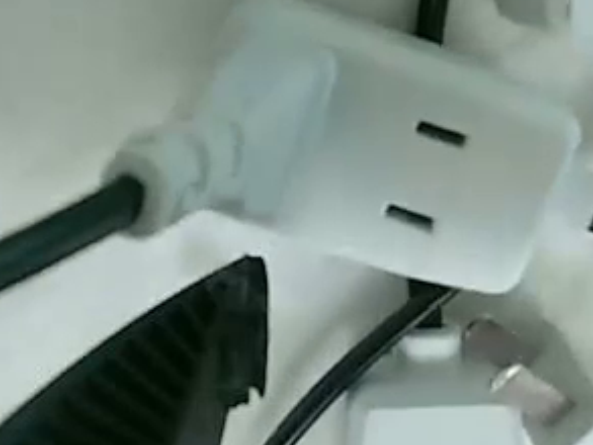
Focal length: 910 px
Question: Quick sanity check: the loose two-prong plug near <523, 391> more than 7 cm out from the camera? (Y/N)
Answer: Y.

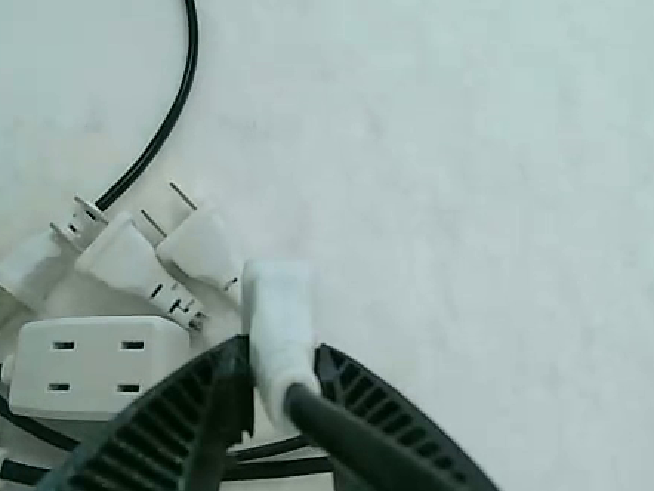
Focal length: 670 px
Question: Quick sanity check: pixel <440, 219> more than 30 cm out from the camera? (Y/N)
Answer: N.

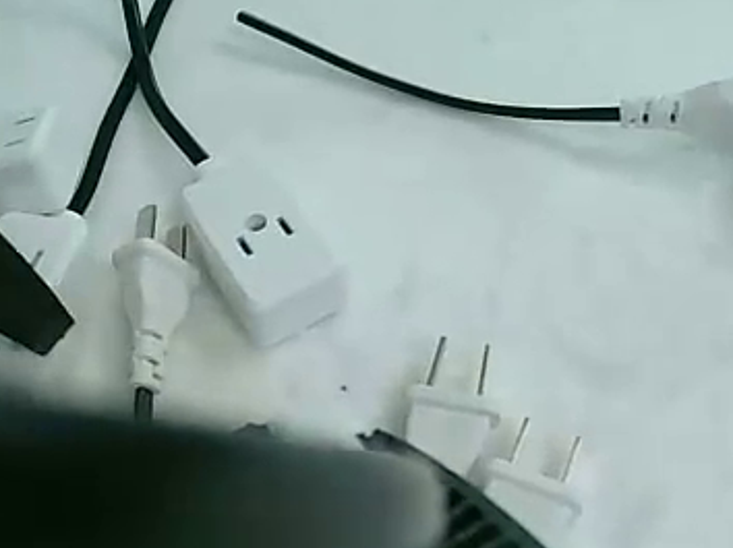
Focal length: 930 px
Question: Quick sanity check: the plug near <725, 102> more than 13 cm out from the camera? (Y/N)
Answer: Y.

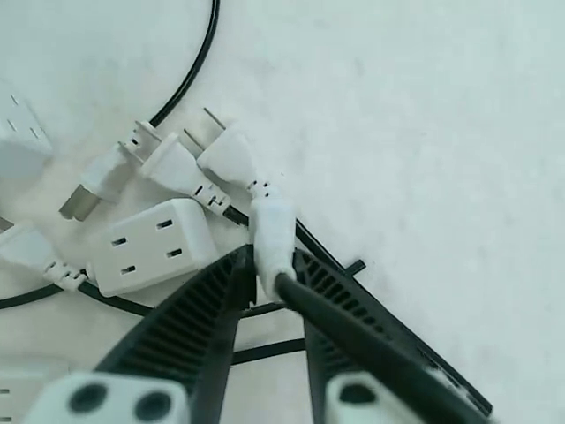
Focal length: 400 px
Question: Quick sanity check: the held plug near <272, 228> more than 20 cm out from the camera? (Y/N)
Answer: N.

